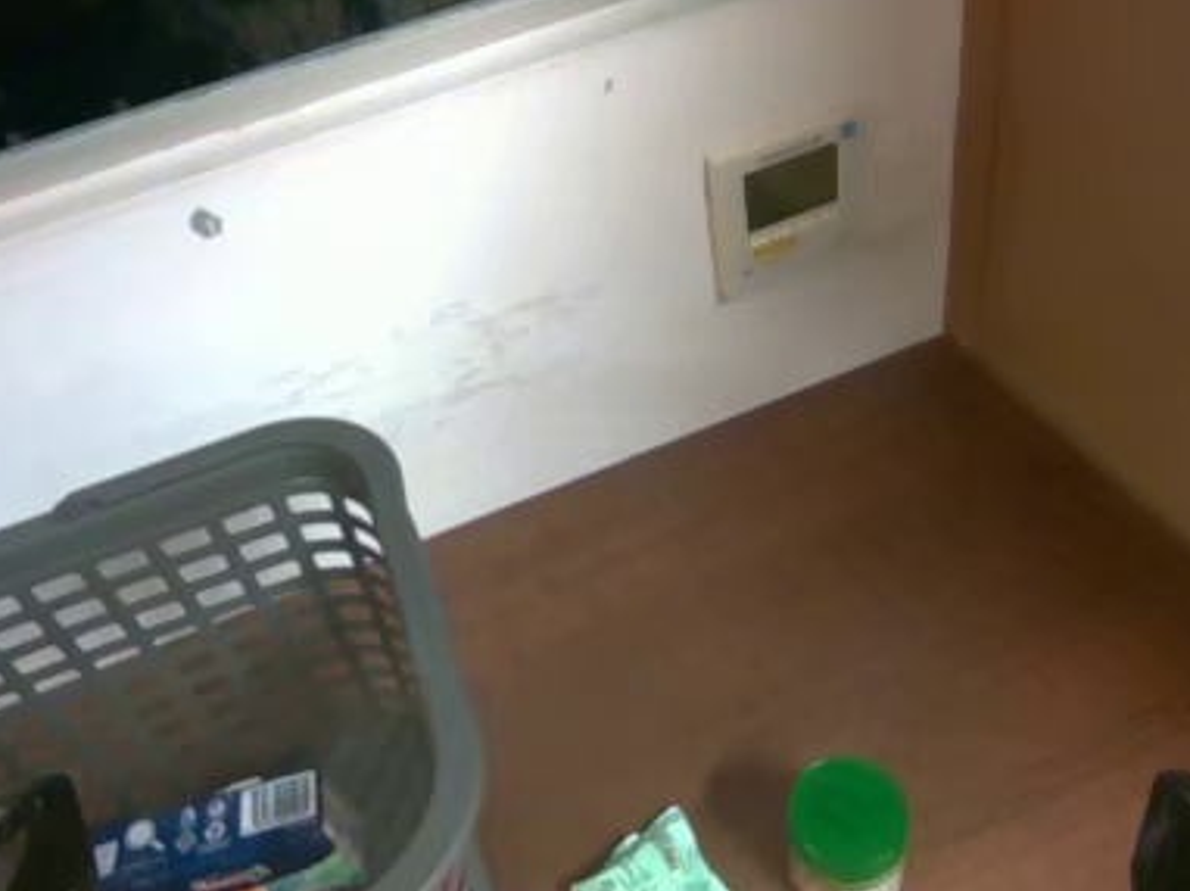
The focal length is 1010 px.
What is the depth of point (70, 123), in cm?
61.5
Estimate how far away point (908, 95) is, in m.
0.770
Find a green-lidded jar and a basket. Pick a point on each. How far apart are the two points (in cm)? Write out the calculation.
Green-lidded jar: at (848, 802), depth ≈ 55.9 cm
Basket: at (176, 643), depth ≈ 61.4 cm
Offset across the image ≈ 40.5 cm
Depth offset = 61.4 − 55.9 = 5.5 cm
Straight-line distance = √(offset across the image² + depth offset²) = √(40.5² + 5.5²) = 40.9 cm
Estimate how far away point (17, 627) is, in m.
0.578
